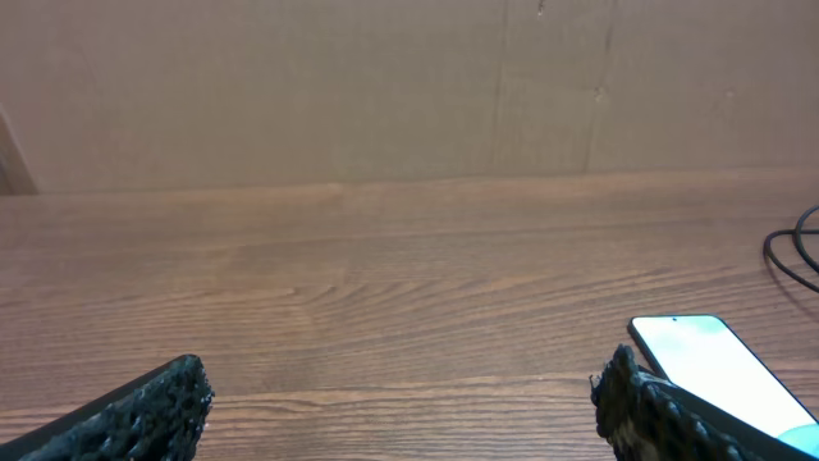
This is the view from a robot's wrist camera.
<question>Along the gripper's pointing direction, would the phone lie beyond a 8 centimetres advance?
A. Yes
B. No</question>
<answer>A</answer>
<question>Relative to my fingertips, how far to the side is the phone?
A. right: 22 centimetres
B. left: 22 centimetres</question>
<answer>A</answer>
